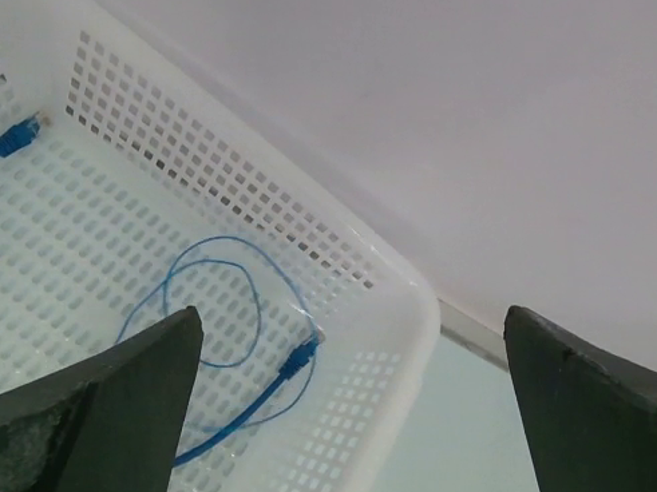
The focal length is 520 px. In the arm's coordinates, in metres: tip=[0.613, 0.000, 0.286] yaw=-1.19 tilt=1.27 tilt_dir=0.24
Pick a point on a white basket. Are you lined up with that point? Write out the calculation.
White basket: pixel (394, 336)
Where the gripper would land, going straight down: (200, 400)
Error right in the picture ≈ 0.111 m
Error up in the picture ≈ 0.040 m
Picture right, in the arm's axes = (cos(yaw), sin(yaw)) = (cos(-1.19), sin(-1.19)) = (0.372, -0.928)
Picture up, in the arm's axes = (-sin(yaw), cos(yaw)) = (0.928, 0.372)
Move = error right × picture right + error up × picture up = 0.111 × (0.372, -0.928) + 0.040 × (0.928, 0.372) = (0.078, -0.088) m
Target = tip + move = (0.613, 0.000) + (0.078, -0.088) = (0.691, -0.088) m
Distance to move = √(0.078² + (-0.088)²) = 0.118 m
Lined up (within 0.02 m)? 0.118 ≥ 0.02, so no
